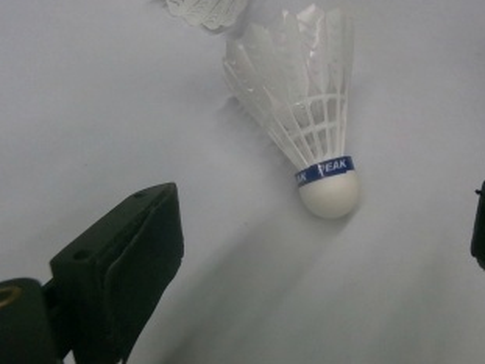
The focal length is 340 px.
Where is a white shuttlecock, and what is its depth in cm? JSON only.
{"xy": [209, 8], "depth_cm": 19.7}
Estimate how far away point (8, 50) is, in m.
0.163
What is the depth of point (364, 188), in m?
0.167
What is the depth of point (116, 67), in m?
0.171
